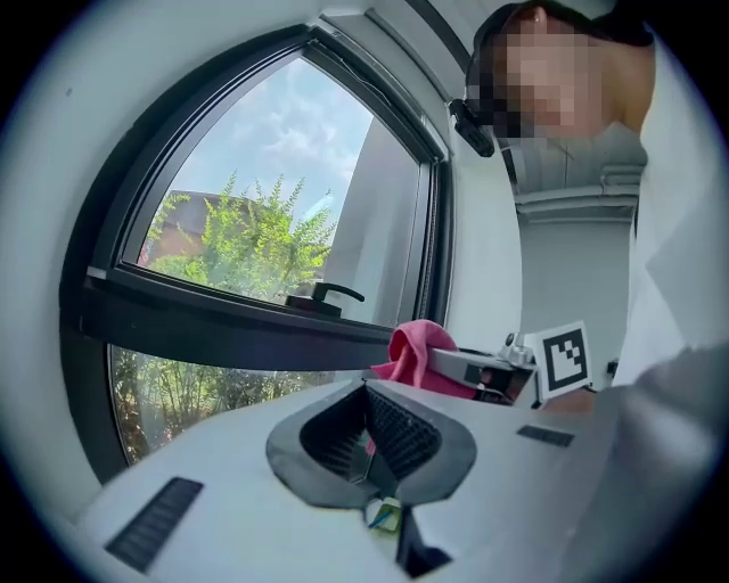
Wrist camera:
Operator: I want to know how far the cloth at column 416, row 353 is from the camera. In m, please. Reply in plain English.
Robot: The camera is separated from the cloth at column 416, row 353 by 0.184 meters.
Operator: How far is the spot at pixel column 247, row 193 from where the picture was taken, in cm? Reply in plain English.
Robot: Seen from the camera, the spot at pixel column 247, row 193 lies at a depth of 28.1 centimeters.
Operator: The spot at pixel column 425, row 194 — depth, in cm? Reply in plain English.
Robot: The spot at pixel column 425, row 194 is at a depth of 59.7 centimeters.
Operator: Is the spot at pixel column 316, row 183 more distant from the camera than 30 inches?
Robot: no
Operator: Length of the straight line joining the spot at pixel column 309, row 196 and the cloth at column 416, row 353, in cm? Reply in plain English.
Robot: Between the spot at pixel column 309, row 196 and the cloth at column 416, row 353, the distance is 40.9 centimeters.
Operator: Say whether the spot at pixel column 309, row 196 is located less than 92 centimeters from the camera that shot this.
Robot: yes
